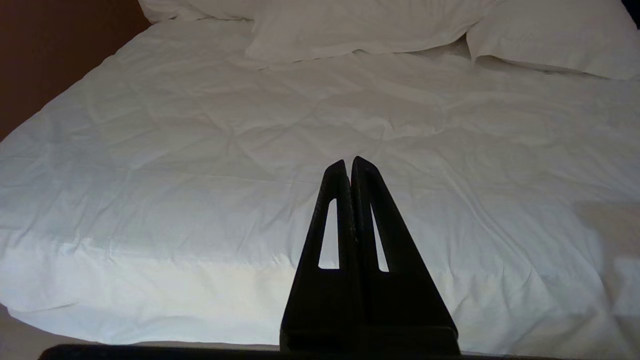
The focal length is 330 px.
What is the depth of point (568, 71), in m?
0.826
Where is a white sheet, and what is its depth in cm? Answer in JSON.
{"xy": [163, 166], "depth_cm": 60.4}
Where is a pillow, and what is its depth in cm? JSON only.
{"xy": [305, 29], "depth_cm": 90.6}
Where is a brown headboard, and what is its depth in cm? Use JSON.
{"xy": [61, 35], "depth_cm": 163.2}
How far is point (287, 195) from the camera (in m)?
0.543
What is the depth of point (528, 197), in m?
0.528
